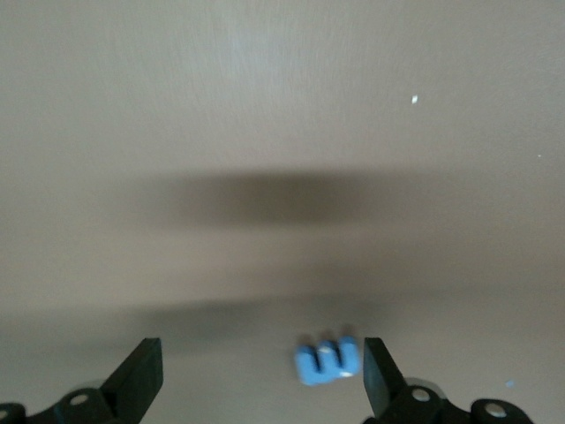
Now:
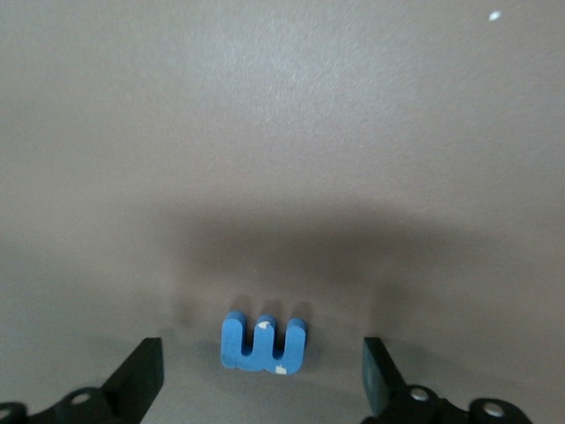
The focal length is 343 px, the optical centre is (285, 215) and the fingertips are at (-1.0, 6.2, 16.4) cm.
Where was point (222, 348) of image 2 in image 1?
[302, 373]
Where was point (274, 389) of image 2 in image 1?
[347, 387]
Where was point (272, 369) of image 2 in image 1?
[341, 375]
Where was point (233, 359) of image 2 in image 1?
[312, 378]
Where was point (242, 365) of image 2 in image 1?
[319, 380]
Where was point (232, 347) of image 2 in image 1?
[309, 371]
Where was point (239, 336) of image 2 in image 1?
[312, 363]
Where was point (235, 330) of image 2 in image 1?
[308, 360]
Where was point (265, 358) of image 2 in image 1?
[334, 370]
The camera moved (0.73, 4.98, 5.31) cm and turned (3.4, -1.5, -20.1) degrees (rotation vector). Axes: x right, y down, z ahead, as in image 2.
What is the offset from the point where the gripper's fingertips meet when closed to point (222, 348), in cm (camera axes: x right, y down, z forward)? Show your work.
In image 1: (302, 373)
Lens distortion: small
With the camera's turn undone = (302, 373) rotated by (-3.4, 1.5, 20.1) degrees = (251, 396)
Disparity in y = 396 − 348 = 48 px
Pixels from centre = 396 − 215 = 181 px
Depth = (focal length × move down − pixels from centre × move ahead) ÷ disparity = (343 × 4.98 − 181 × 5.31) ÷ 48 = (1708.14 − 961.11) ÷ 48 = 747.03 ÷ 48 = 15.6 cm
Right of the camera = (x − centre x) × depth ÷ focal length = (222 − 285) × 15.6 ÷ 343 = -2.9 cm
Down from the camera = (y − centre y) × depth ÷ focal length = (348 − 215) × 15.6 ÷ 343 = 6.0 cm
Offset = (right, down, depth) − fingertips = (-2.9, 6.0, 15.6) − (-1.0, 6.2, 16.4) = (-1.9, -0.2, -0.8) cm
Would the fingertips close on that exact spot? yes
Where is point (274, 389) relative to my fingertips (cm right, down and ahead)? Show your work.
In image 1: (347, 387)
Lens distortion: small
With the camera's turn undone = (347, 387) rotated by (-3.4, 1.5, 20.1) degrees = (289, 426)
Disparity in y = 426 − 389 = 37 px
Pixels from centre = 426 − 215 = 211 px
Depth = (focal length × move down − pixels from centre × move ahead) ÷ disparity = (343 × 4.98 − 211 × 5.31) ÷ 37 = (1708.14 − 1120.41) ÷ 37 = 587.73 ÷ 37 = 15.9 cm
Right of the camera = (x − centre x) × depth ÷ focal length = (274 − 285) × 15.9 ÷ 343 = -0.5 cm
Down from the camera = (y − centre y) × depth ÷ focal length = (389 − 215) × 15.9 ÷ 343 = 8.1 cm
Offset = (right, down, depth) − fingertips = (-0.5, 8.1, 15.9) − (-1.0, 6.2, 16.4) = (0.5, 1.9, -0.5) cm
Would the fingertips close on that exact spot? no
